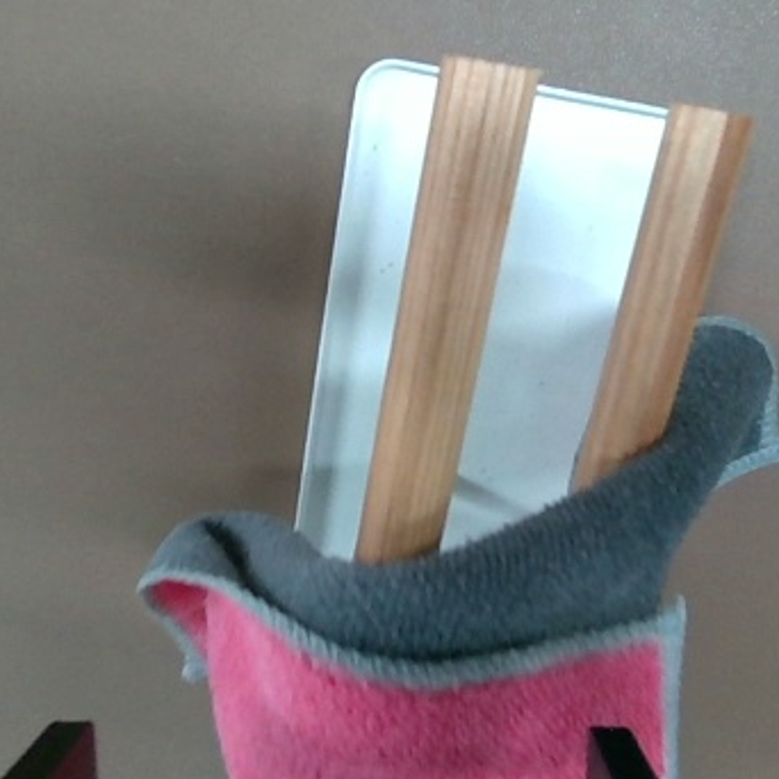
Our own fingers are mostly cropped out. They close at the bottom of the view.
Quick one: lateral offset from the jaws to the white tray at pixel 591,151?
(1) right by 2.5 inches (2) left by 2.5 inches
1

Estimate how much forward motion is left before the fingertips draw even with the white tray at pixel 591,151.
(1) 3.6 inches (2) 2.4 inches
1

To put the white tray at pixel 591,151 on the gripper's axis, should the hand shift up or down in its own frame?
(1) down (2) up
2

